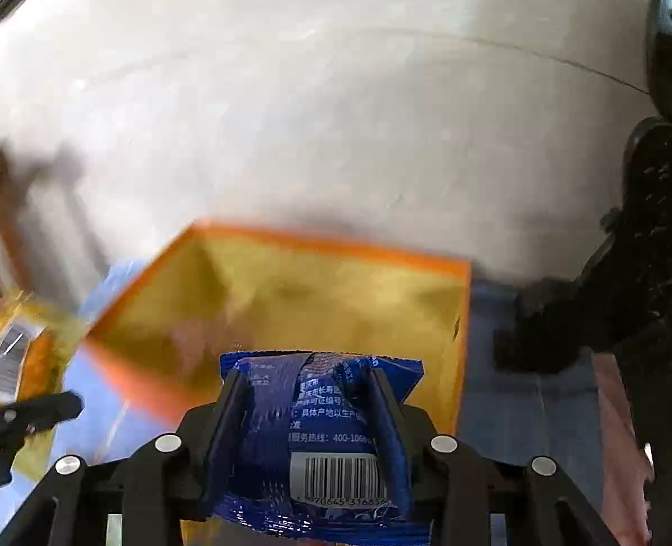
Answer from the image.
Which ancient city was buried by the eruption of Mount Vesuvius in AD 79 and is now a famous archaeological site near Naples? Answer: The city was Pompeii.
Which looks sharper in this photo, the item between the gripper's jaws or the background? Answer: The item between the jaws looks sharper, while the background is blurry.
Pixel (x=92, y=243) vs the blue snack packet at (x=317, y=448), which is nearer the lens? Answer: The blue snack packet at (x=317, y=448).
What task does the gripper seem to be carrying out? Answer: It seems to be moving a packaged item, perhaps into or out of the open box.
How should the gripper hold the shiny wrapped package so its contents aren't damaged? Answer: It should grip the package gently but firmly, without squeezing hard enough to crush the contents or burst the wrapper.
